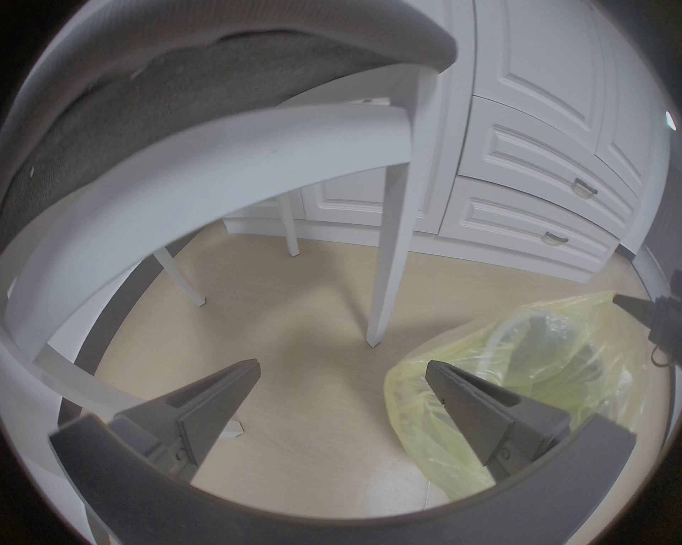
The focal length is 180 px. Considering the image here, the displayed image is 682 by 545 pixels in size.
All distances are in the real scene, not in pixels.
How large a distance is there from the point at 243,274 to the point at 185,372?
12.82 inches

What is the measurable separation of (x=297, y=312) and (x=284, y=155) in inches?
15.96

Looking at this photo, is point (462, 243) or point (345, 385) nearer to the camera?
point (345, 385)

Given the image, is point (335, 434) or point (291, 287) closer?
point (335, 434)

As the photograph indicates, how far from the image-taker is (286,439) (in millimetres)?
250

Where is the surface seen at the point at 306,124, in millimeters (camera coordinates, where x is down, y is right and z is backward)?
(-65, -15, -66)

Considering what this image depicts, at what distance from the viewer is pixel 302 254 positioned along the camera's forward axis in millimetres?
591

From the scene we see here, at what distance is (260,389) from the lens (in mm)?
315

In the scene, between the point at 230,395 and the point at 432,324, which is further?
the point at 432,324

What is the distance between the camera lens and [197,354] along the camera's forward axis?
360 millimetres

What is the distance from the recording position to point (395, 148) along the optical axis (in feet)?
0.340

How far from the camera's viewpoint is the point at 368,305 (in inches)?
17.47

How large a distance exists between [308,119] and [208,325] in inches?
20.80

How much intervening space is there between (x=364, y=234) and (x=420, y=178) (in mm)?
436

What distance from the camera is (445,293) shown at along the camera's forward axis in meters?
0.452

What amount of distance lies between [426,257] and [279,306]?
1.509 ft

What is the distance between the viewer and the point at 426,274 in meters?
0.503

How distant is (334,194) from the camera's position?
484 mm

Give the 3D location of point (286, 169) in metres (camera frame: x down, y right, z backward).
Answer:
(-0.047, -0.024, -0.074)

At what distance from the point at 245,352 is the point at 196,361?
137mm

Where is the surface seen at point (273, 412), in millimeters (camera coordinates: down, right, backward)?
(263, -126, -284)

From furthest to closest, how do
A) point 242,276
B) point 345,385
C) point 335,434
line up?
1. point 242,276
2. point 345,385
3. point 335,434

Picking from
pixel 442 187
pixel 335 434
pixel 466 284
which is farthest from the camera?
pixel 466 284
